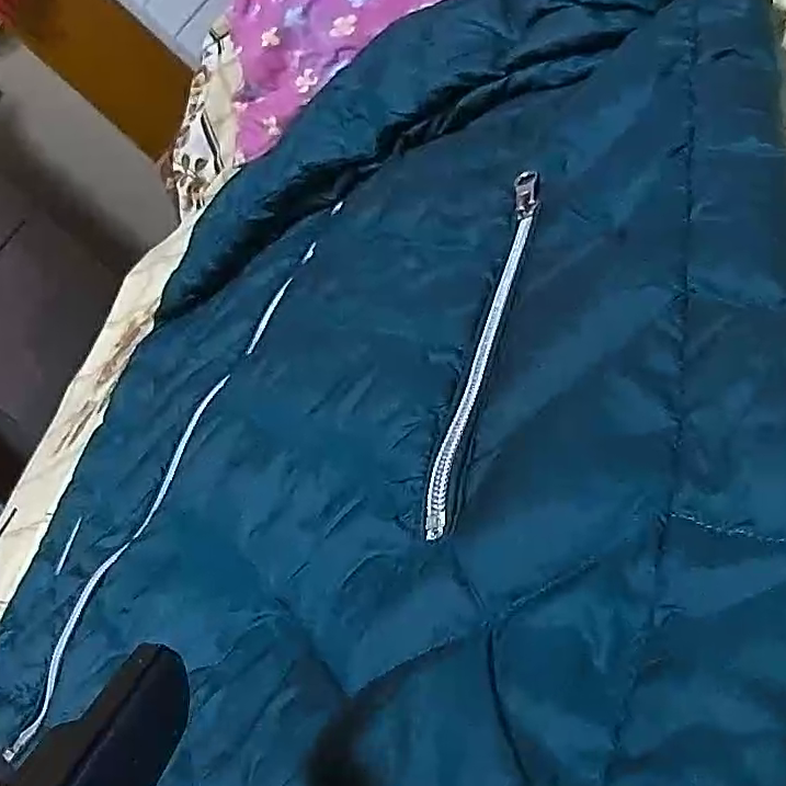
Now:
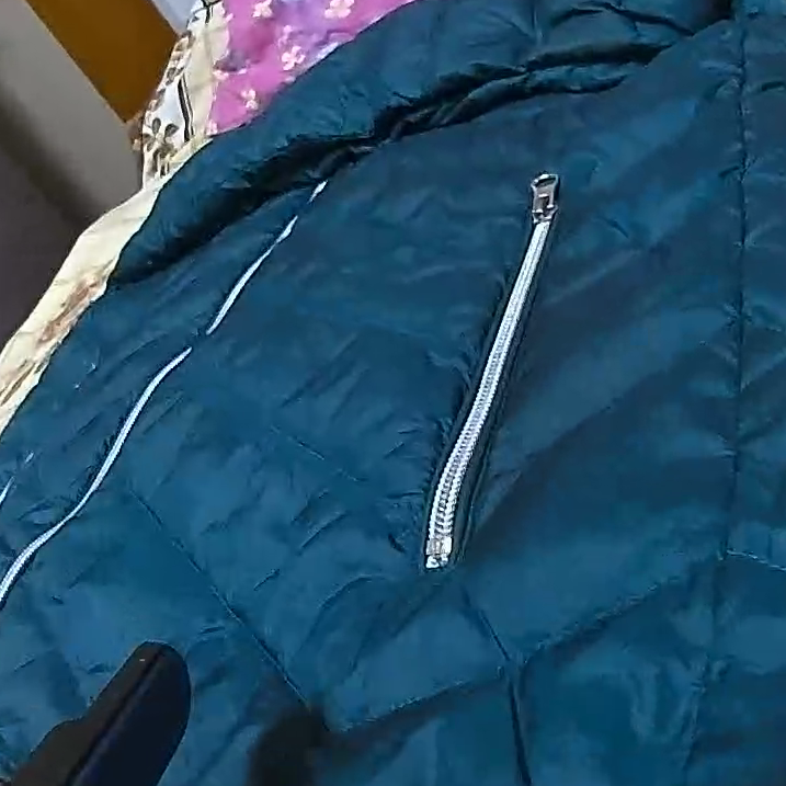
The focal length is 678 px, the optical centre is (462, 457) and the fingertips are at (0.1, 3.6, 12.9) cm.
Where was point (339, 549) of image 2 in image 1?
[355, 534]
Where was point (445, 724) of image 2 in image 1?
[433, 674]
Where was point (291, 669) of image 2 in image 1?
[320, 642]
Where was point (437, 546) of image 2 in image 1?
[434, 521]
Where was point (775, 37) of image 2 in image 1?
[727, 5]
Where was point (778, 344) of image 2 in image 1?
[718, 315]
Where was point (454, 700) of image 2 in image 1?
[444, 653]
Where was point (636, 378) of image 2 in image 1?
[598, 356]
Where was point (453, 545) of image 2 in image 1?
[446, 519]
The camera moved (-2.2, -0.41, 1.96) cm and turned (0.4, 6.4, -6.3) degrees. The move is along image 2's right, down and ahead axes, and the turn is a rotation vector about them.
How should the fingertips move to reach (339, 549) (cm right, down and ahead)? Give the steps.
Same point in image 1: (355, 534)
Lens distortion: small
With the camera's turn undone = (355, 534) rotated by (-0.4, -6.4, 6.3) degrees = (267, 524)
Shift in x = 267 - 339 = -72 px
Pixels from centre = 267 - 462 = -195 px
Depth = (focal length * move right - pixels from centre * move ahead) / shift = (678 * (-2.2) - (-195) * 1.96) / (-72) = (-1491.6 - (-382.2)) / (-72) = -1109.4 / (-72) = 15.4 cm
Right of the camera = (x - centre x) * depth / focal length = (339 - 462) * 15.4 / 678 = -2.8 cm
Down from the camera = (y - centre y) * depth / focal length = (549 - 457) * 15.4 / 678 = 2.1 cm
From the fingertips = (right, down, depth) - fingertips = (-2.8, 2.1, 15.4) - (0.1, 3.6, 12.9) = (-2.9, -1.5, 2.5) cm
Between the fingers? no
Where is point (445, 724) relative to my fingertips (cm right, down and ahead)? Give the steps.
Same point in image 1: (433, 674)
Lens distortion: small
With the camera's turn undone = (433, 674) rotated by (-0.4, -6.4, 6.3) degrees = (332, 673)
Shift in x = 332 - 445 = -113 px
Pixels from centre = 332 - 462 = -130 px
Depth = (focal length * move right - pixels from centre * move ahead) / shift = (678 * (-2.2) - (-130) * 1.96) / (-113) = (-1491.6 - (-254.8)) / (-113) = -1236.8 / (-113) = 10.9 cm
Right of the camera ~ -0.3 cm
Down from the camera ~ 4.6 cm
From the fingertips = (right, down, depth) - fingertips = (-0.3, 4.6, 10.9) - (0.1, 3.6, 12.9) = (-0.4, 1.0, -2.0) cm
Between the fingers? yes
